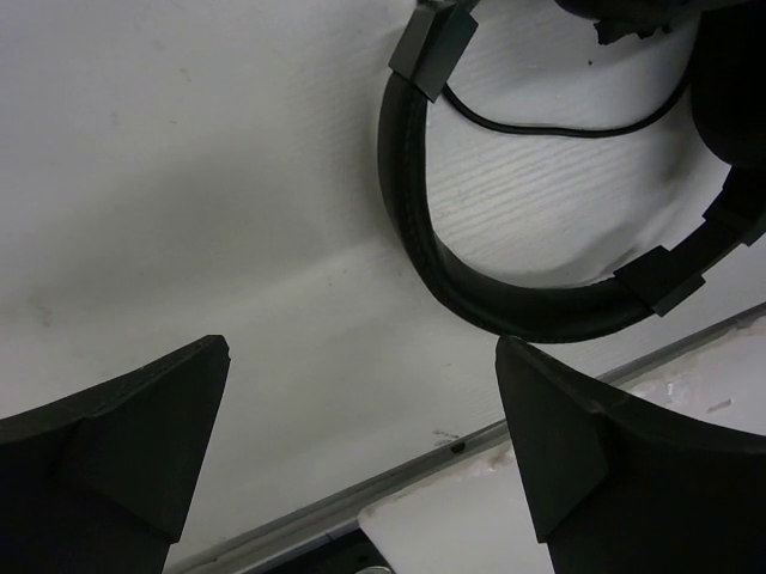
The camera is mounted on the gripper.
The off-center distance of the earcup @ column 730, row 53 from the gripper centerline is 138mm to the right.
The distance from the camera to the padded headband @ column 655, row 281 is 211mm.
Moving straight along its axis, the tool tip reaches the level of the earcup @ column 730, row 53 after 101mm.
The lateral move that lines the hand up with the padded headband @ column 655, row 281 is 129mm to the right.
